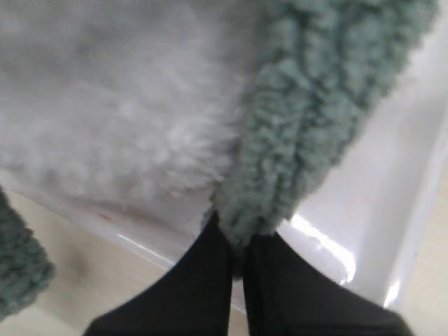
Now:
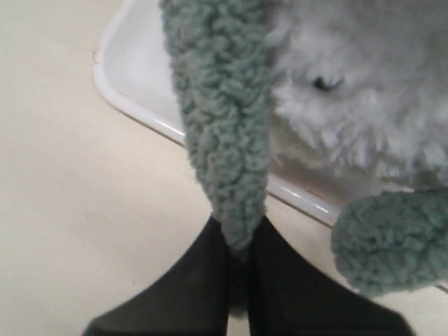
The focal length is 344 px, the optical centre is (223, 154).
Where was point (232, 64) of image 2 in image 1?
out of view
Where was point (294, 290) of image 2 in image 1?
on the gripper
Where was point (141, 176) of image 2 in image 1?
out of view
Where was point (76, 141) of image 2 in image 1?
out of view
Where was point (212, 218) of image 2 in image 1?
on the gripper
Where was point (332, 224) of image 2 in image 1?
[121, 247]
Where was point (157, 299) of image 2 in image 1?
on the gripper
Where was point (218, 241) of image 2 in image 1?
on the gripper
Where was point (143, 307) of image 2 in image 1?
on the gripper
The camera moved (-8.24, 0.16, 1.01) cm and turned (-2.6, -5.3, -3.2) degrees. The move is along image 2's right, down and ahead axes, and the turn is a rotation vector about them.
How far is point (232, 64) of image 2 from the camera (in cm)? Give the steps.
Same point in image 1: out of view, so can't triangulate
Depth ≈ 8.4 cm
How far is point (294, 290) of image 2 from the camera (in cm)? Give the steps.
Same point in image 1: it moves with the camera, so can't triangulate
Depth ≈ 6.7 cm
